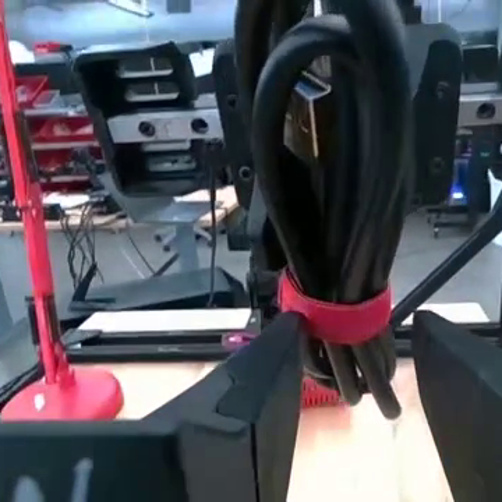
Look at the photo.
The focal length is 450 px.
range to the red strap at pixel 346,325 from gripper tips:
0.008 m
